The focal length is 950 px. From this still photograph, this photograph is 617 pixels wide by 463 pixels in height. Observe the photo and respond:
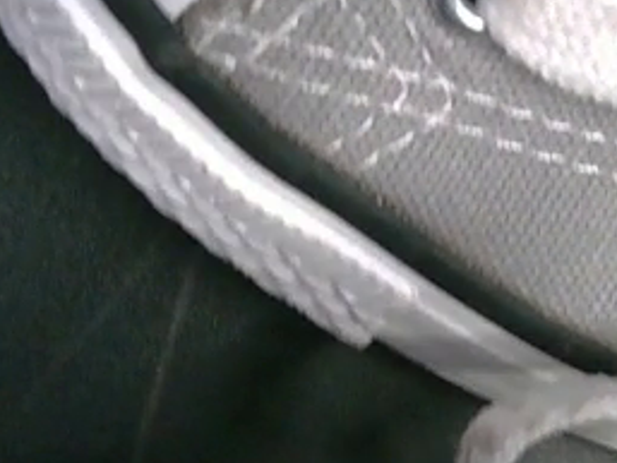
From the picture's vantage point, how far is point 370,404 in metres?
0.111

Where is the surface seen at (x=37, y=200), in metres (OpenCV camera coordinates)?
(-0.028, -0.003, 0.106)

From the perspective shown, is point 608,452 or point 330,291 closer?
point 330,291

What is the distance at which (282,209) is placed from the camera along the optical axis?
0.084 m

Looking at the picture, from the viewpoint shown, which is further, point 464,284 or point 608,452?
point 608,452

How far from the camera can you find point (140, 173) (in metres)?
0.090

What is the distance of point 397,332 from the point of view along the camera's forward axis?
9.3cm

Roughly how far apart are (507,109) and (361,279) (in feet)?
0.067

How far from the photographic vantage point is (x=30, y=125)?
0.348 ft

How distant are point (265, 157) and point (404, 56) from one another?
0.015 metres

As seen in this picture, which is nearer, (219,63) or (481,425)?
(219,63)

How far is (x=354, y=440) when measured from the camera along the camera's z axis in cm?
11.0

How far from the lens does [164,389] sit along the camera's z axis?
0.107 meters

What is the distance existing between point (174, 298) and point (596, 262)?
47 mm

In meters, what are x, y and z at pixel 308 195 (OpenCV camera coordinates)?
(0.000, -0.003, 0.084)

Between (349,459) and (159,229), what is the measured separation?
3.4cm

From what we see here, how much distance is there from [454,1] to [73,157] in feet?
0.164

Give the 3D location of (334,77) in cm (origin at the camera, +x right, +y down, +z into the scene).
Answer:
(0.2, -1.3, 7.7)

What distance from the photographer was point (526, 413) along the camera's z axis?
93 millimetres

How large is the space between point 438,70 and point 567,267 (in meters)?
0.023

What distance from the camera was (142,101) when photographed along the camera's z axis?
0.081 m
